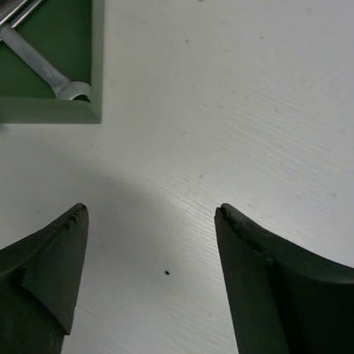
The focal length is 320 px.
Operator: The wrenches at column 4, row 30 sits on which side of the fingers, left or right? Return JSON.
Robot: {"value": "left"}
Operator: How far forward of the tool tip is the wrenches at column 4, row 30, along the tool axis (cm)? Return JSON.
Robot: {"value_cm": 20.3}
